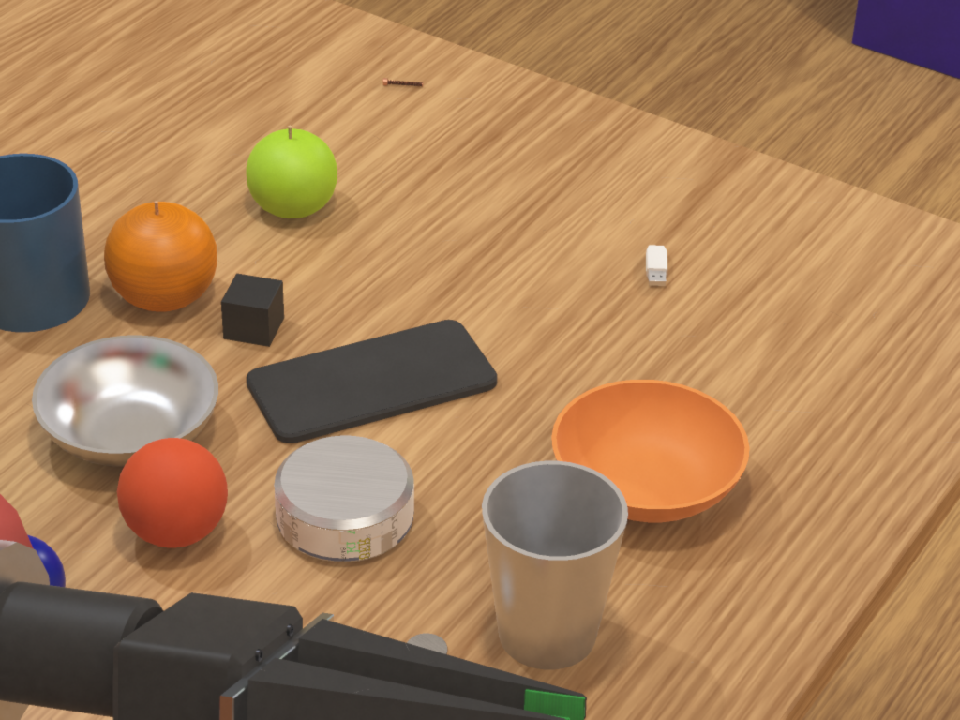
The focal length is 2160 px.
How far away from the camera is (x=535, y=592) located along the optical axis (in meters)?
1.20

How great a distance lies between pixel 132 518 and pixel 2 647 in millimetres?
383

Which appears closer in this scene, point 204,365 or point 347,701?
point 347,701

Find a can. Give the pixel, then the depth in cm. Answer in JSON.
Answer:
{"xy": [344, 499], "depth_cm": 130.1}

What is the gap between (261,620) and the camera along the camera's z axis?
2.965 ft

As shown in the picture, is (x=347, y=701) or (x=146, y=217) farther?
(x=146, y=217)

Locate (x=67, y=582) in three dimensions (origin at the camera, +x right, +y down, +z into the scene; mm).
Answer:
(-246, 133, 1290)

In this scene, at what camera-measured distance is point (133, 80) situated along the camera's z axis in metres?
1.73

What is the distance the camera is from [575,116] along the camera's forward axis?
67.06 inches

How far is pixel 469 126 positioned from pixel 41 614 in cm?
85.6

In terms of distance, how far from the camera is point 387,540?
51.39 inches

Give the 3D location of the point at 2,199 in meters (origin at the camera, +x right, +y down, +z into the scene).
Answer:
(-0.331, -0.111, 1.496)

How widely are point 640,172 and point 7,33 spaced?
0.55m

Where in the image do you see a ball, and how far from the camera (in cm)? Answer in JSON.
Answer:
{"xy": [172, 492], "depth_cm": 127.2}

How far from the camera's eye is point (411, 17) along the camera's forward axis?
10.928 ft

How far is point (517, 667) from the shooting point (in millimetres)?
1245

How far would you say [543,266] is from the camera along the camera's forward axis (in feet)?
5.08

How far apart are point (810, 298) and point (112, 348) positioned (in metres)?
0.49

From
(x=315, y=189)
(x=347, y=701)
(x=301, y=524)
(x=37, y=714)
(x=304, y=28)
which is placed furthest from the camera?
(x=304, y=28)
